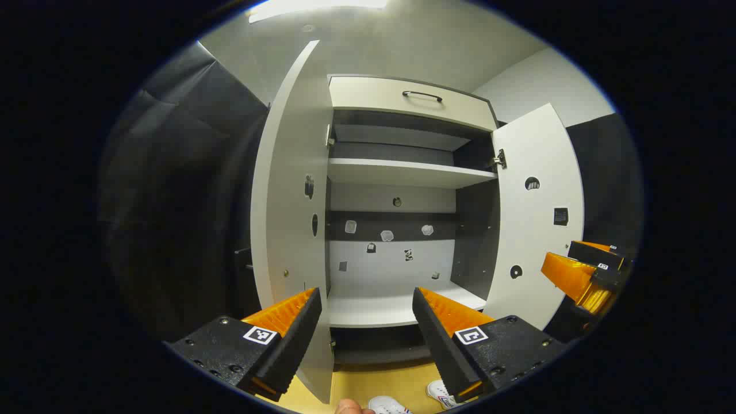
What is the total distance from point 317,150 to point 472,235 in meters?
0.555

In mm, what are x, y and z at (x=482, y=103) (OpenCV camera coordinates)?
(355, -379, 402)

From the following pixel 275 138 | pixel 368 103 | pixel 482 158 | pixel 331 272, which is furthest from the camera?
pixel 331 272

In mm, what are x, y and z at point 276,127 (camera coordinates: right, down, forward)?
(-72, -72, 117)

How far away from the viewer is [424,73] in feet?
4.567

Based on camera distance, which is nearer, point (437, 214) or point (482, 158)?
point (482, 158)

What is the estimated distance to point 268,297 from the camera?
4.37 inches

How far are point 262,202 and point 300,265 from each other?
0.114 meters

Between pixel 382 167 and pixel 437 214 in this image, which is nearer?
pixel 382 167

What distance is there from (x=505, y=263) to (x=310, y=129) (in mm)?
546

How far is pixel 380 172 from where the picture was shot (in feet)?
1.523

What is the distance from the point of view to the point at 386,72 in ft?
4.795

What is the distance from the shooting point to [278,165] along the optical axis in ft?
0.426

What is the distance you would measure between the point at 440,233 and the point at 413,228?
111mm

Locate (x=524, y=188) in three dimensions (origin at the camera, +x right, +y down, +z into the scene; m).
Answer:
(0.369, -0.057, 0.317)

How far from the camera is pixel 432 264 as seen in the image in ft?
2.164

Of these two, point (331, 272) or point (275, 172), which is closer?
point (275, 172)

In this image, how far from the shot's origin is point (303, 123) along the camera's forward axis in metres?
0.180

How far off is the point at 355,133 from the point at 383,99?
7.33 inches

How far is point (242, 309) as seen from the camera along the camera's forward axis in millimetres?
594

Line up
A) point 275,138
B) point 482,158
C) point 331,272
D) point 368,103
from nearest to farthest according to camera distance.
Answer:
point 275,138, point 368,103, point 482,158, point 331,272

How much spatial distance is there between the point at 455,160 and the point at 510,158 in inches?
11.90

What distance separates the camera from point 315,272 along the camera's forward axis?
0.273 meters
